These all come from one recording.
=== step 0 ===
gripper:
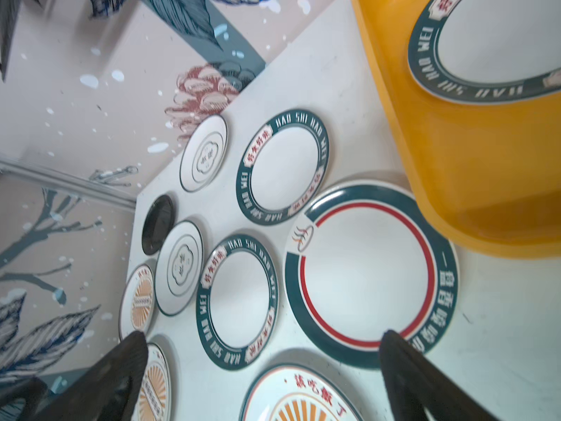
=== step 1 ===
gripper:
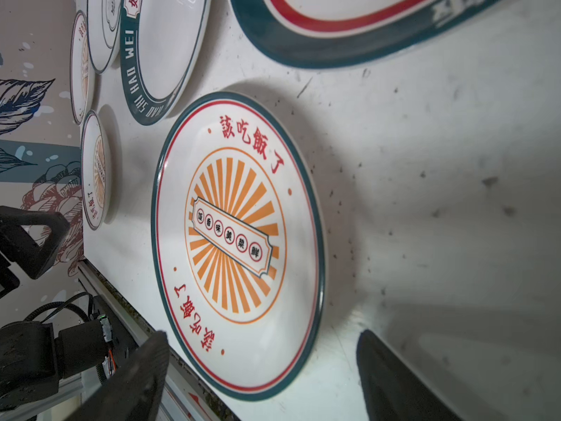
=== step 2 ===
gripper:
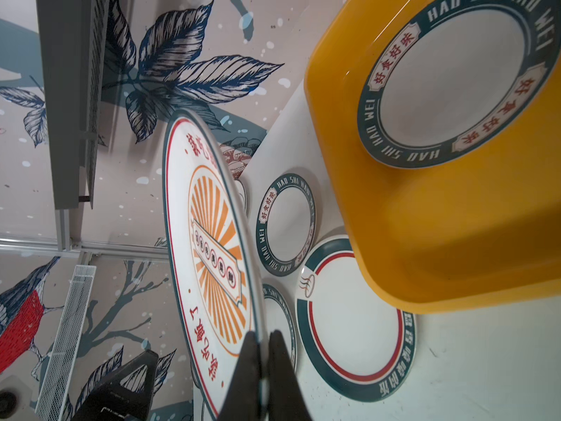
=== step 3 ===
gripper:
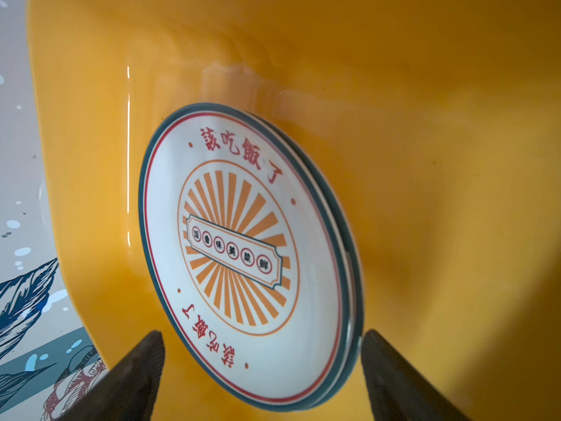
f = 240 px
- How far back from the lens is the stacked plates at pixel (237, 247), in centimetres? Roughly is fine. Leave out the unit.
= 15
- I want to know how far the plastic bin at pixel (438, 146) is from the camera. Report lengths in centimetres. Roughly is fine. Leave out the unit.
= 10
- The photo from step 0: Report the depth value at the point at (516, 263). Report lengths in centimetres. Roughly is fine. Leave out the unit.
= 20
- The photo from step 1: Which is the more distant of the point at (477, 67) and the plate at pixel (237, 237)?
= plate at pixel (237, 237)
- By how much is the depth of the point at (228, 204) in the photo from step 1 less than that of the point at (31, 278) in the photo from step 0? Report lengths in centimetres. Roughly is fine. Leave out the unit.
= 39
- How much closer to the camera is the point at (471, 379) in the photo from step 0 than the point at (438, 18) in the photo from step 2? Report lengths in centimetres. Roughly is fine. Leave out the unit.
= 7
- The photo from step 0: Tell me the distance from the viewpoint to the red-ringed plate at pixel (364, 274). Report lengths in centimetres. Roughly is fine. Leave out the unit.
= 26
